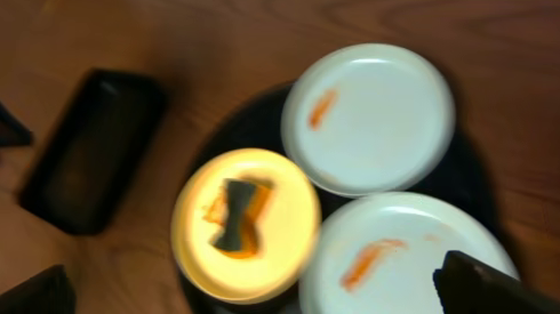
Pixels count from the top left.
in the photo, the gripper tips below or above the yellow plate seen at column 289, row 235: below
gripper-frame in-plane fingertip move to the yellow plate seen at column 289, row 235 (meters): 0.049 right; 0.195 down
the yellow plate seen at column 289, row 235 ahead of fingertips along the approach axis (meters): 0.280
